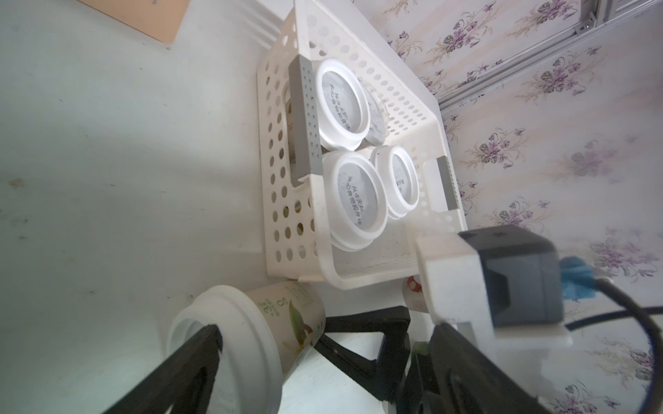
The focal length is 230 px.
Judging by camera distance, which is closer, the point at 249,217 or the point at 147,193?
the point at 147,193

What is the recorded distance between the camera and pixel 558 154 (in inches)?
25.10

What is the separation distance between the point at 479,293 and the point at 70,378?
0.183 m

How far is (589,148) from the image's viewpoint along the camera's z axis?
0.599 metres

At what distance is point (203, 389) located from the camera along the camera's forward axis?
3.31 inches

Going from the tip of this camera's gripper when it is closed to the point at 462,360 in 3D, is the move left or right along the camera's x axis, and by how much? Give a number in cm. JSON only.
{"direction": "right", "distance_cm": 4.3}

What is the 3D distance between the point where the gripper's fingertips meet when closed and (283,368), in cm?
4.0

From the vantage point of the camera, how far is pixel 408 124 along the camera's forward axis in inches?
14.91

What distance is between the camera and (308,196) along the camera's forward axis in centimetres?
15.0

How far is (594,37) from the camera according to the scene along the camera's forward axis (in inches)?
23.62

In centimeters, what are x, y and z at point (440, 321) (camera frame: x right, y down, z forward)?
(4.4, 4.3, 9.0)

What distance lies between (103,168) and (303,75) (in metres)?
0.129

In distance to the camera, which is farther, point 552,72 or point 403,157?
point 552,72

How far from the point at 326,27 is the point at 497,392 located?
253 millimetres

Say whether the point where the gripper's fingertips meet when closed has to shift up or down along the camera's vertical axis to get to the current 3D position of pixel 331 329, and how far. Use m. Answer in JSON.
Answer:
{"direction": "down", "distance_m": 0.037}

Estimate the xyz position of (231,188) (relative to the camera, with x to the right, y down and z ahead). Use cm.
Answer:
(-7.7, -1.1, 18.5)

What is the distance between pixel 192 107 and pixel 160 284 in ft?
0.398

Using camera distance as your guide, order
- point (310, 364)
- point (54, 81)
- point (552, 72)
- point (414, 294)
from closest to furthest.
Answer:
point (54, 81)
point (310, 364)
point (414, 294)
point (552, 72)

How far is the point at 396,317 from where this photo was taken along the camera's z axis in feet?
0.546

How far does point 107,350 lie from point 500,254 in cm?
18.5

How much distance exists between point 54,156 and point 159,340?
0.108 metres

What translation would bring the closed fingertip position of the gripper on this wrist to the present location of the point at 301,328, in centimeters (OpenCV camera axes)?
(-1.5, 1.8, 4.1)

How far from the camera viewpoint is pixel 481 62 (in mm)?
698

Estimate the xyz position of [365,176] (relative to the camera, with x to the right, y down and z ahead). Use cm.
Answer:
(3.1, -2.1, 18.9)

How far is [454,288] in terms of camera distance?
0.087 meters

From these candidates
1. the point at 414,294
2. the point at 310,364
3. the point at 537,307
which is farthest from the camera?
the point at 414,294
